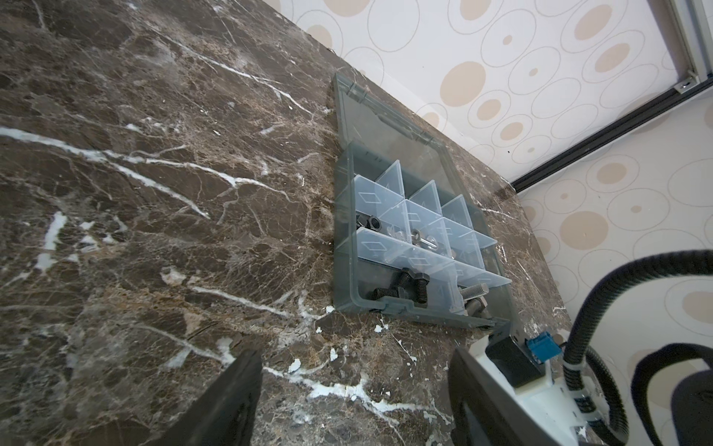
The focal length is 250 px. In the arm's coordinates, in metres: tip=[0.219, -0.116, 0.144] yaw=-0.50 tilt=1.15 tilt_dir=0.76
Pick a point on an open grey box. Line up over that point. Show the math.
Open grey box: pixel (350, 301)
Going straight down, the gripper lands at: (246, 385)
Gap right in the picture: about 0.067 m
Gap up in the picture: about 0.061 m
Picture right, in the arm's axes = (cos(yaw), sin(yaw)) = (cos(-0.50), sin(-0.50)) = (0.878, -0.479)
Picture up, in the arm's axes = (-sin(yaw), cos(yaw)) = (0.479, 0.878)
Move = gap right * picture right + gap up * picture up = 0.067 * (0.878, -0.479) + 0.061 * (0.479, 0.878) = (0.088, 0.021) m
Goal = tip + move = (0.219, -0.116) + (0.088, 0.021) = (0.307, -0.095) m
Length of the move = sqrt(0.088^2 + 0.021^2) = 0.090 m
Already lined up (within 0.02 m)? 0.090 >= 0.02, so no
